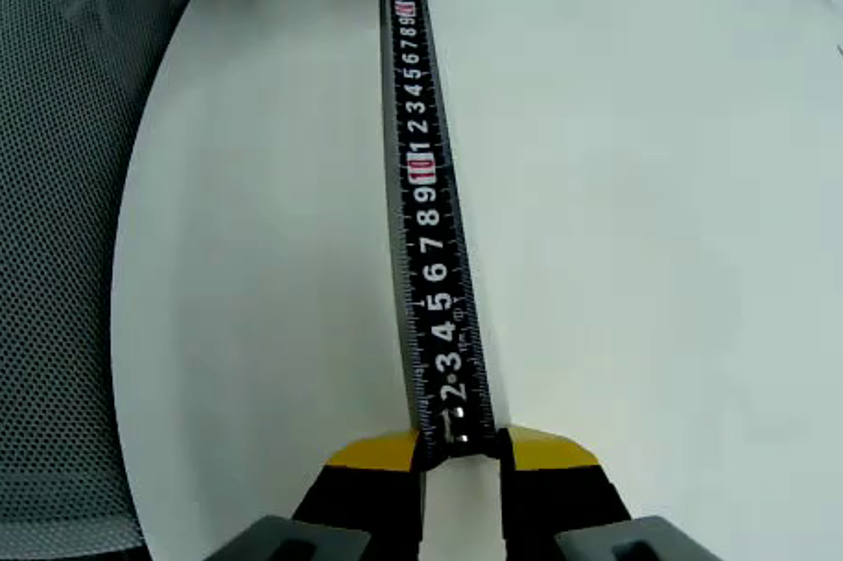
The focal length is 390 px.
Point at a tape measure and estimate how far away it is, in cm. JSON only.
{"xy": [432, 274], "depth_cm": 12.8}
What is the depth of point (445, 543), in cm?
11.4
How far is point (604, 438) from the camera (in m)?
0.125
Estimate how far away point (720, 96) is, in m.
0.173
